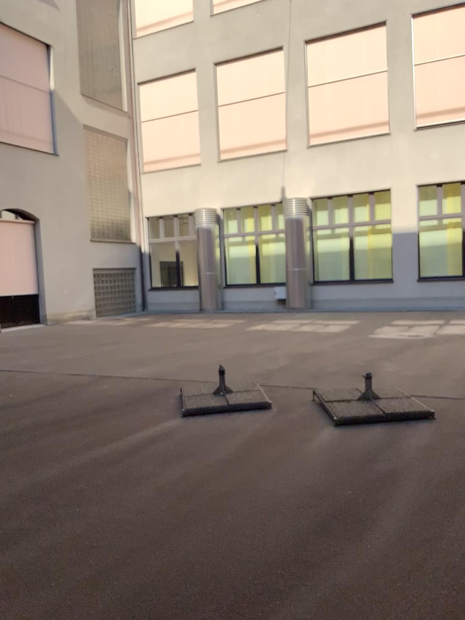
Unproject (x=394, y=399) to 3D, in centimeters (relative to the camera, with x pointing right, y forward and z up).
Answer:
(151, 489, -85)

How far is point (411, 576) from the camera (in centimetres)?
235

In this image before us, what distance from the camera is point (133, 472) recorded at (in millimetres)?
3709

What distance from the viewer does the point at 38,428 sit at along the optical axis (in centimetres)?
486

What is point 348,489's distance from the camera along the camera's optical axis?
3.25 m

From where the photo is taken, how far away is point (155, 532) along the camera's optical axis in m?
2.85

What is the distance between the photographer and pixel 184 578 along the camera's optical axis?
242cm

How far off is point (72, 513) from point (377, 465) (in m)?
2.01

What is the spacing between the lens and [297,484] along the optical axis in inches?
132

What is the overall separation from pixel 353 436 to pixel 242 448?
898 millimetres

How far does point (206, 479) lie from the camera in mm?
3512

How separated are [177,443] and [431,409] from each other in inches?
88.6

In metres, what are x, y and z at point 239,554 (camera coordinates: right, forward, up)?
(0.03, 2.59, -1.22)

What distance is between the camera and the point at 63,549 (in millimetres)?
2727

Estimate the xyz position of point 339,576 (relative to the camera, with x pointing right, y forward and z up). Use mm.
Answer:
(478, 2371, -1213)
